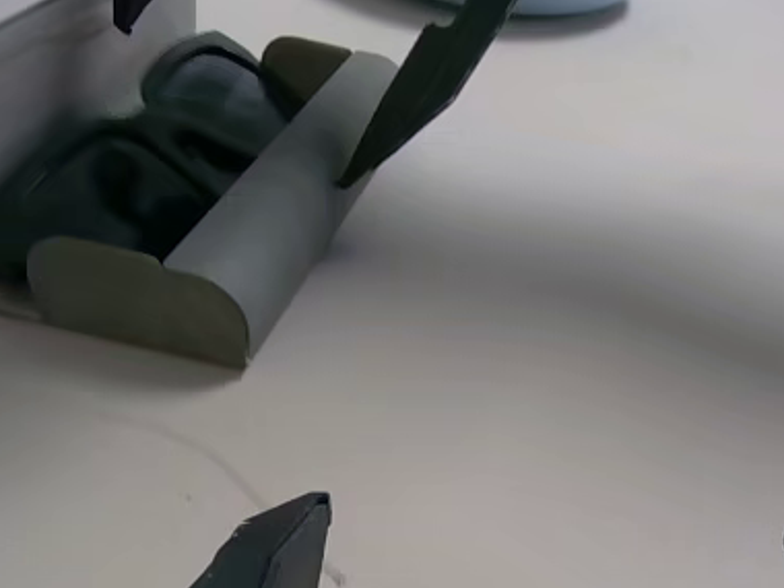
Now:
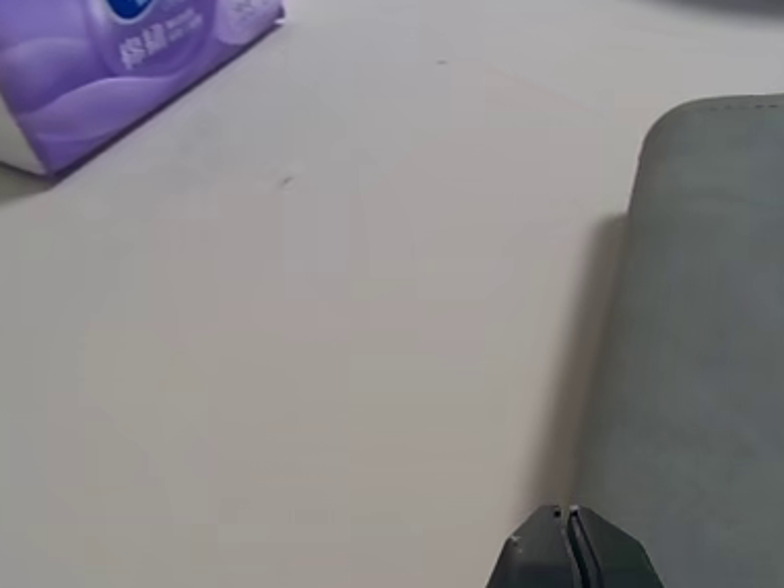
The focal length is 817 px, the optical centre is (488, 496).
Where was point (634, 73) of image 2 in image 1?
[284, 30]
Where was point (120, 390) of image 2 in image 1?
out of view
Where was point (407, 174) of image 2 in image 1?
hidden
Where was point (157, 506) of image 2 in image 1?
out of view
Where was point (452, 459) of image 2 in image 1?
hidden
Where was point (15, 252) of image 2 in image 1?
out of view
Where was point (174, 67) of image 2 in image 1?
out of view
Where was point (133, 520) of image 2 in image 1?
out of view
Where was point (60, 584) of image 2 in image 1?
out of view
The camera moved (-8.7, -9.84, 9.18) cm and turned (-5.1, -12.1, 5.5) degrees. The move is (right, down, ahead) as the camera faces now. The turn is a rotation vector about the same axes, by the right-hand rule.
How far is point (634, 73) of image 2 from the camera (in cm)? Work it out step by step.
Match in image 1: (284, 30)
Lens distortion: small
With the camera's turn undone = (284, 30) rotated by (5.1, 12.1, -5.5) degrees = (407, -38)
Disparity in x = 407 - 634 = -227 px
Pixels from centre = 407 - 488 = -81 px
Depth = (focal length * move right - pixels from centre * move ahead) / disparity = (817 * (-8.7) - (-81) * 9.18) / (-227) = (-7107.9 - (-743.58)) / (-227) = -6364.32 / (-227) = 28.0 cm
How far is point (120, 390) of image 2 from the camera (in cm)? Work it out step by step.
Match in image 1: out of view, so can't triangulate
Depth ≈ 20.5 cm
